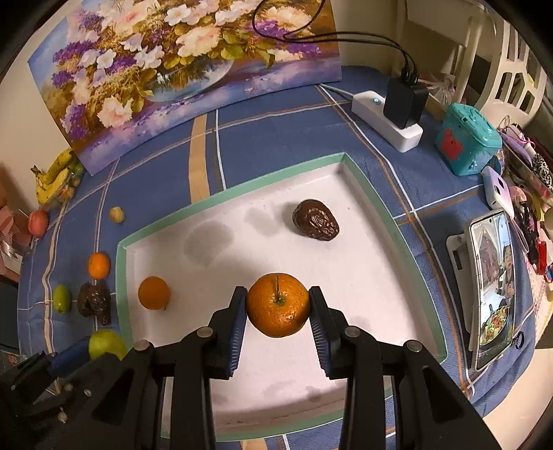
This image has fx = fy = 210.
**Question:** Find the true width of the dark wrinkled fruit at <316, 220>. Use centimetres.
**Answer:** About 4.4 centimetres

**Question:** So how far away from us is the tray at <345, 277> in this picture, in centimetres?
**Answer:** About 18.4 centimetres

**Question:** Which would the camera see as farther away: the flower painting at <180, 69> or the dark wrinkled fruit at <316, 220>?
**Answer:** The flower painting

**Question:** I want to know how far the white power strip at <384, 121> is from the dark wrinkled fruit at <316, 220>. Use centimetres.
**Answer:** About 18.7 centimetres

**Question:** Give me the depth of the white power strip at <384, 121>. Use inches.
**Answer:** About 9.0 inches

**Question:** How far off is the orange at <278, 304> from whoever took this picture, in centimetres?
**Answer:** About 10.3 centimetres

